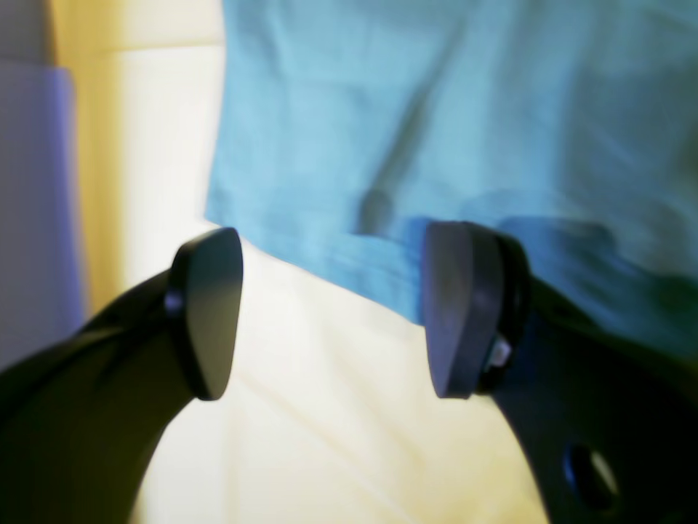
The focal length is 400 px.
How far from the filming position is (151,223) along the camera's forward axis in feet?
1.085

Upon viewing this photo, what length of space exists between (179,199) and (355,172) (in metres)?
0.170

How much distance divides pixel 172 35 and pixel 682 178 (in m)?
0.284

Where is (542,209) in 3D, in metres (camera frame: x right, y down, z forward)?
(0.068, -0.018, 0.140)

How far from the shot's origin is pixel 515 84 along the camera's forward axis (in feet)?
0.458

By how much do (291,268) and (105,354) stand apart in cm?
16.2

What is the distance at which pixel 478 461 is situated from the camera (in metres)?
0.176

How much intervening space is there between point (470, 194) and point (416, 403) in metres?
0.102

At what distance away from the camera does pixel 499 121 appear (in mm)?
145

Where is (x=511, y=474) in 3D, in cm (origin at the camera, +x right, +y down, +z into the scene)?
(6.9, 9.0, 16.8)

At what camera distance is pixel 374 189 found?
0.182m

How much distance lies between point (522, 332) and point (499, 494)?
0.134 meters

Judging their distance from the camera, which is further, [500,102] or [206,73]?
[206,73]

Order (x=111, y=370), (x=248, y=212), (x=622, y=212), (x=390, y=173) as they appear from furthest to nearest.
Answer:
(x=248, y=212) > (x=390, y=173) > (x=622, y=212) > (x=111, y=370)

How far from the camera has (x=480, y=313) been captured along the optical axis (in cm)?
7.6

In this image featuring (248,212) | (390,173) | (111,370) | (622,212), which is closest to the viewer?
(111,370)

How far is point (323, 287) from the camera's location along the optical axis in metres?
0.215

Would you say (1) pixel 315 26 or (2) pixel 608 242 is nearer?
(2) pixel 608 242

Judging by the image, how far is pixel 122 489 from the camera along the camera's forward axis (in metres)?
0.070

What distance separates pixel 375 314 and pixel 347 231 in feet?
0.143

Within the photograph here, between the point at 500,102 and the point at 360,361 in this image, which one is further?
the point at 360,361

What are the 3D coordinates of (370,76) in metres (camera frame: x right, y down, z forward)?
(0.009, -0.081, 0.173)

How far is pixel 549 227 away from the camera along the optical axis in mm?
140
